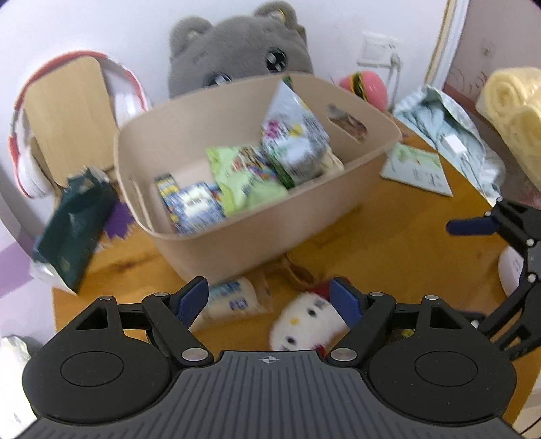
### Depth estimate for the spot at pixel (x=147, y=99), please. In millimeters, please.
I'd say 279 mm.

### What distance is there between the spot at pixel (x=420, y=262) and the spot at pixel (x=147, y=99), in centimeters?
42.0 cm

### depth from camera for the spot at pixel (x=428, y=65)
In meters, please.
Looks like 0.505 m.

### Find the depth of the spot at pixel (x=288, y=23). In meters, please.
About 0.292 m.

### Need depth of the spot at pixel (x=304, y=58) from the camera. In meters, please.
0.334 m, roughly.

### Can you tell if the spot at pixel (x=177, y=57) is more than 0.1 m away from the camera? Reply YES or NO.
YES.

